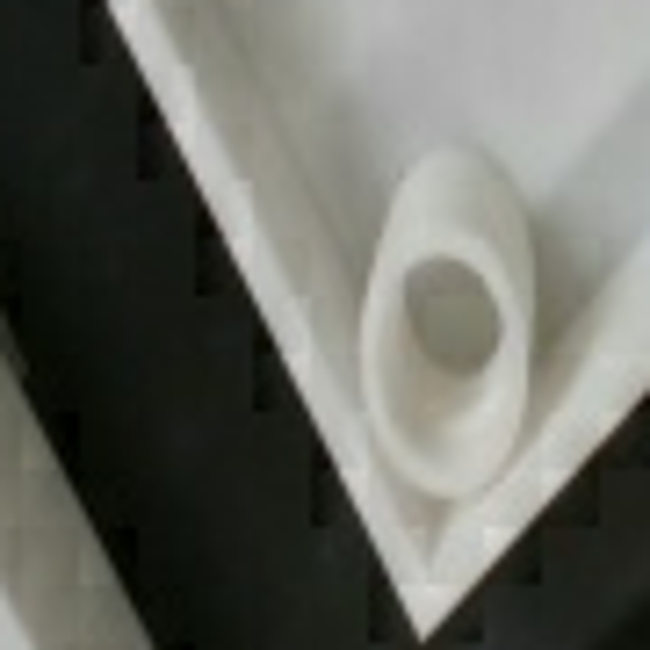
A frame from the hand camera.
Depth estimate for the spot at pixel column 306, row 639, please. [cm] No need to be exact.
around 28 cm

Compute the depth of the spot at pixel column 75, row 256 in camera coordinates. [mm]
around 263 mm

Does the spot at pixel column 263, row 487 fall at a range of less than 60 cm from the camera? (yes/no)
yes

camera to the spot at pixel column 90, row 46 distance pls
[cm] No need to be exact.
around 25 cm

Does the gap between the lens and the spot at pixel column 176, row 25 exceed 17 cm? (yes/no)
yes

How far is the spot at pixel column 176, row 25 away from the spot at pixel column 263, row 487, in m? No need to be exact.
around 0.07 m

